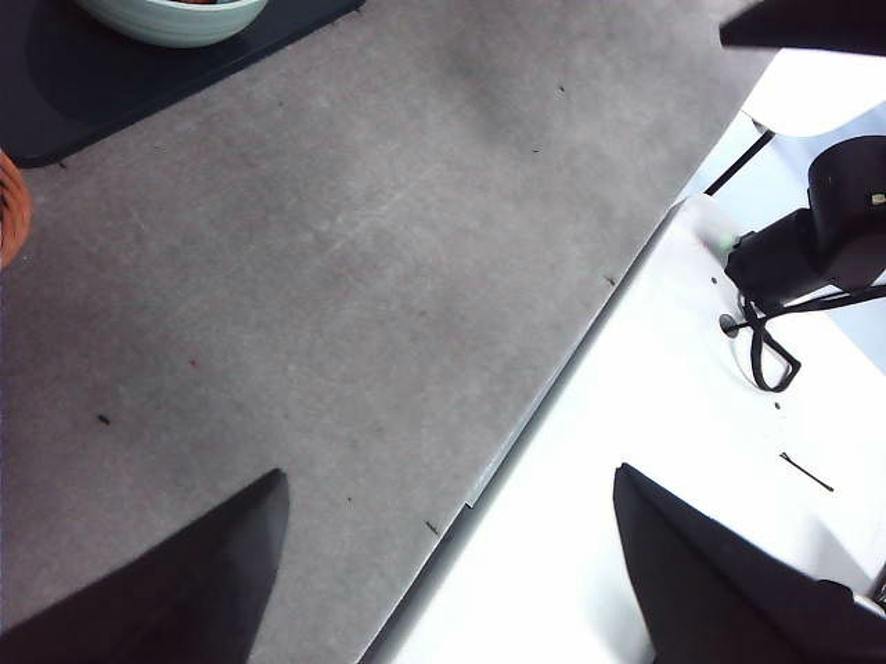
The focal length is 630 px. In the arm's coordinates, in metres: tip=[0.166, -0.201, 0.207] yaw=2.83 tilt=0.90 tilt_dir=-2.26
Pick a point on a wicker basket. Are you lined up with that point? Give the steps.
Wicker basket: at (14, 190)
Where the gripper would land if lowered vertically: (279, 573)
Error right in the picture ≈ -0.119 m
Error up in the picture ≈ 0.117 m
Picture right, in the arm's axes = (cos(yaw), sin(yaw)) = (cos(2.83), sin(2.83)) = (-0.952, 0.307)
Picture up, in the arm's axes = (-sin(yaw), cos(yaw)) = (-0.307, -0.952)
Move = error right × picture right + error up × picture up = -0.119 × (-0.952, 0.307) + 0.117 × (-0.307, -0.952) = (0.077, -0.148) m
Goal = tip + move = (0.166, -0.201) + (0.077, -0.148) = (0.243, -0.349) m
Length of the move = √(0.077² + (-0.148)²) = 0.167 m
Lined up (within 0.02 m)? 0.167 ≥ 0.02, so no
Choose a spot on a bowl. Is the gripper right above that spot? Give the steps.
Bowl: at (170, 24)
Where the gripper would land if lowered vertically: (279, 573)
Error right in the picture ≈ -0.087 m
Error up in the picture ≈ 0.230 m
Picture right, in the arm's axes = (cos(yaw), sin(yaw)) = (cos(2.83), sin(2.83)) = (-0.952, 0.307)
Picture up, in the arm's axes = (-sin(yaw), cos(yaw)) = (-0.307, -0.952)
Move = error right × picture right + error up × picture up = -0.087 × (-0.952, 0.307) + 0.230 × (-0.307, -0.952) = (0.012, -0.246) m
Goal = tip + move = (0.166, -0.201) + (0.012, -0.246) = (0.178, -0.447) m
Length of the move = √(0.012² + (-0.246)²) = 0.246 m
Lined up (within 0.02 m)? 0.246 ≥ 0.02, so no
